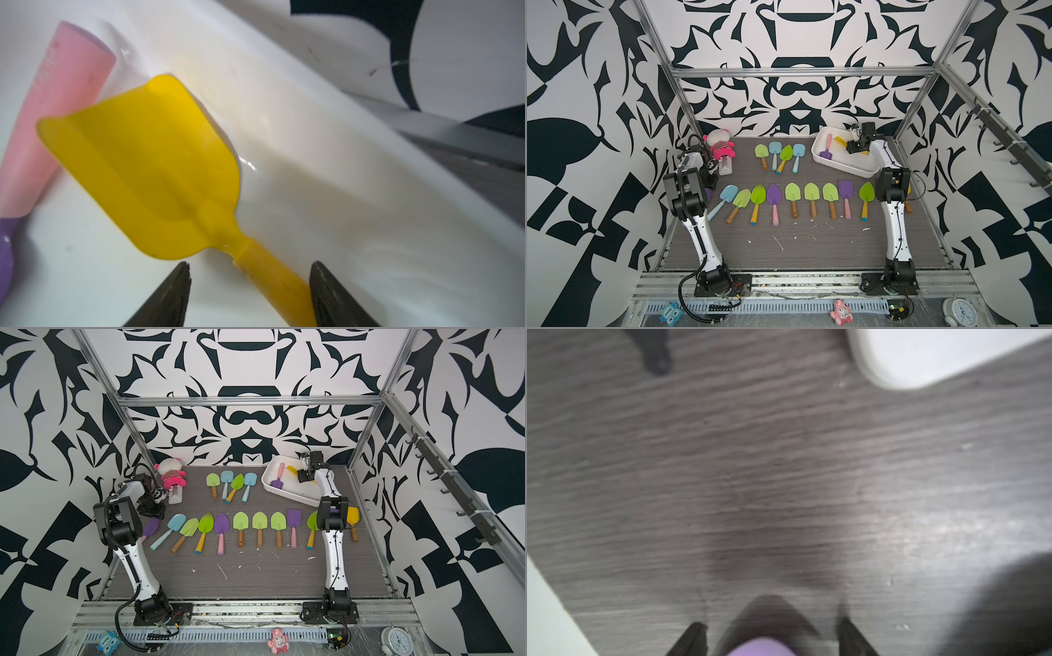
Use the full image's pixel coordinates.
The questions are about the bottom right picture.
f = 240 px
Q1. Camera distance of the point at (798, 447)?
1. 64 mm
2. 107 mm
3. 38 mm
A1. 1. 64 mm

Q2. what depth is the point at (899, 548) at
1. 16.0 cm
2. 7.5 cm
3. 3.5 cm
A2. 2. 7.5 cm

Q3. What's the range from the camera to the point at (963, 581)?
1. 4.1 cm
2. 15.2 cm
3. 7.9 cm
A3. 3. 7.9 cm

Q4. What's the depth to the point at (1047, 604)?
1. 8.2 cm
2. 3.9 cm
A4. 1. 8.2 cm

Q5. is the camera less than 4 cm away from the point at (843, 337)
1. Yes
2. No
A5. 2. No

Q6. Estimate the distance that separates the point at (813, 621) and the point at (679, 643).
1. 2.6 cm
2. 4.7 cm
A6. 2. 4.7 cm

